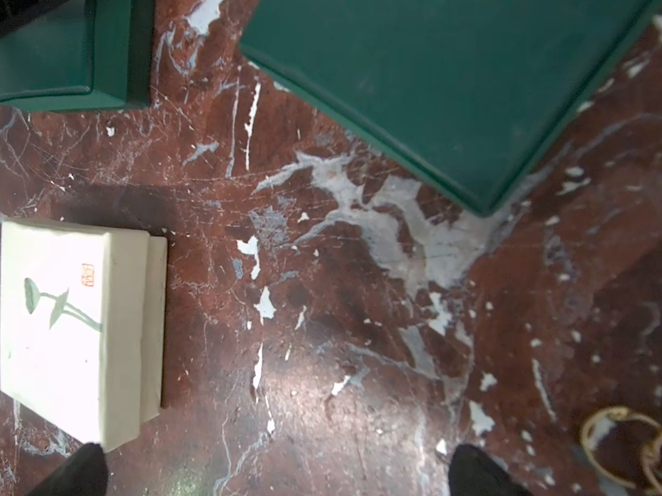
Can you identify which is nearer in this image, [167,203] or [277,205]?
[277,205]

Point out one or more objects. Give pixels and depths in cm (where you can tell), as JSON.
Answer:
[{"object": "bare red marble worktop", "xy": [328, 291], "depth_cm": 13.8}, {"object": "flat green box", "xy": [467, 52], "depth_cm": 8.6}, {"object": "rings", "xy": [653, 455]}]

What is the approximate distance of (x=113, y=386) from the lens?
0.142m

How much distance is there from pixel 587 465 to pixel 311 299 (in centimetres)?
9.2

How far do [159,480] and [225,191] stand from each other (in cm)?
14.3

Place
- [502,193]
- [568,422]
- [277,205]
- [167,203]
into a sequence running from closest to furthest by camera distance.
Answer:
[502,193]
[568,422]
[277,205]
[167,203]

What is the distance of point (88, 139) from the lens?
0.618 feet

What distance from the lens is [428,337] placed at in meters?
0.126

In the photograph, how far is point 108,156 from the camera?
0.182 metres

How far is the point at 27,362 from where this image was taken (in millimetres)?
157

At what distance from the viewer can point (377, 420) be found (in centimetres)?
13.3

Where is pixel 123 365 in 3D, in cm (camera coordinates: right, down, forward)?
(-9.1, 4.8, 14.6)

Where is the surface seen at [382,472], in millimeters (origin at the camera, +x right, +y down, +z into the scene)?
(17, 75, 133)

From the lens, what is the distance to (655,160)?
10.6 cm

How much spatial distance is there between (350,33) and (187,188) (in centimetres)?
10.2

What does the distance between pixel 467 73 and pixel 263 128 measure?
0.085 m

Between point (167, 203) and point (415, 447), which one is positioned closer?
point (415, 447)

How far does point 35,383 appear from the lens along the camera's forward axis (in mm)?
155
